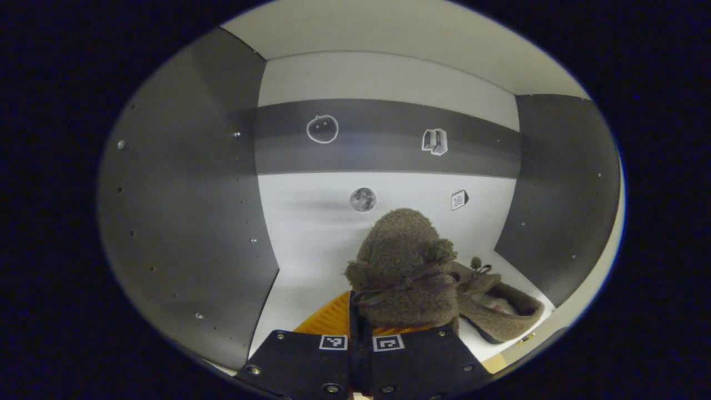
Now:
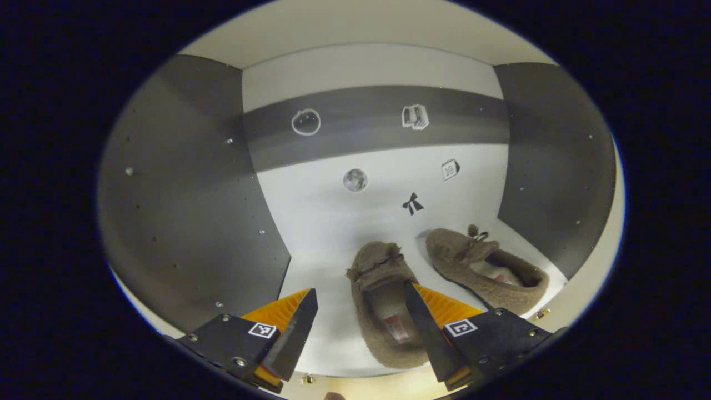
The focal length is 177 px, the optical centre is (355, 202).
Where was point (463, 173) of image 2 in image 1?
[470, 204]
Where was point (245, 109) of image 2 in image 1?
[260, 103]
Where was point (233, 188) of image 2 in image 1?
[231, 188]
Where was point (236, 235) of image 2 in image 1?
[225, 241]
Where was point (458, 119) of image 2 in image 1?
[475, 148]
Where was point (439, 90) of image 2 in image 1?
[462, 117]
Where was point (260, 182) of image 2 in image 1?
[260, 186]
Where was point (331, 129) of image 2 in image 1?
[348, 141]
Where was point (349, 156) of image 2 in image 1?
[360, 173]
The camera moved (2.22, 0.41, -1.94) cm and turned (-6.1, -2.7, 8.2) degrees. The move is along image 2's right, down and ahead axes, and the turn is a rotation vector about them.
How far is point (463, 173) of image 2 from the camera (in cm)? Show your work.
Match in image 1: (470, 204)
Lens distortion: too large to triangulate
Depth ≈ 30.4 cm
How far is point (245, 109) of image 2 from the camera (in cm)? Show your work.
Match in image 1: (260, 103)
Lens distortion: too large to triangulate
Depth ≈ 22.0 cm
